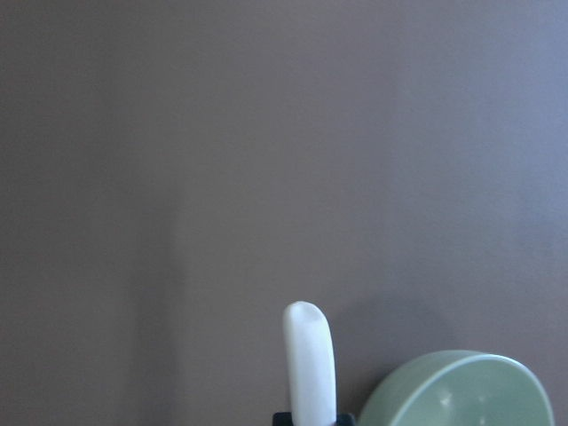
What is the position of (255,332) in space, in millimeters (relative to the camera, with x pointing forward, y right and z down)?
(239, -17, 68)

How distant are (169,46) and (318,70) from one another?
0.285 ft

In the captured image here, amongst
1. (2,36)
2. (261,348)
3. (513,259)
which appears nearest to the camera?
(2,36)

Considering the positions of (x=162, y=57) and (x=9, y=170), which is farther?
(x=162, y=57)

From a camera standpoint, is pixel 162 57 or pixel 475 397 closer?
pixel 162 57

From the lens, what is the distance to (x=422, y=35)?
0.273 meters

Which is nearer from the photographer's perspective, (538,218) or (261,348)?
(261,348)

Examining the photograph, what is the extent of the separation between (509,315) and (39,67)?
33.6cm

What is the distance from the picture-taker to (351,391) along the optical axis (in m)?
0.260

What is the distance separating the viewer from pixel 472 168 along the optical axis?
0.947 ft

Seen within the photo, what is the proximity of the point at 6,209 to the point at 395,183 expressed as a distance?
0.715 ft

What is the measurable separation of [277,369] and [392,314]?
8.3 cm

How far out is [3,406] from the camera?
19.8 centimetres

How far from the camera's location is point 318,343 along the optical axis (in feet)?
0.442

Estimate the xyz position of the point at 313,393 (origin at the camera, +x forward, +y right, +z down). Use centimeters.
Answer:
(13.2, 0.9, 5.7)

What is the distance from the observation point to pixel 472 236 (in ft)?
0.950

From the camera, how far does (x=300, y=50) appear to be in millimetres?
245

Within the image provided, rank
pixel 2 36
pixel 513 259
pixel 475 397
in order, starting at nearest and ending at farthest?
pixel 2 36 < pixel 475 397 < pixel 513 259

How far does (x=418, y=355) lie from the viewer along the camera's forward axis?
27.7 centimetres

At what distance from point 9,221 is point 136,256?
61 millimetres

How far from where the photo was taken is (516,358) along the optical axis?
12.05 inches

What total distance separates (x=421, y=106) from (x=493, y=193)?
3.30 inches

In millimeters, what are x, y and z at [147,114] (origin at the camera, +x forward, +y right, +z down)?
(218, -72, -54)
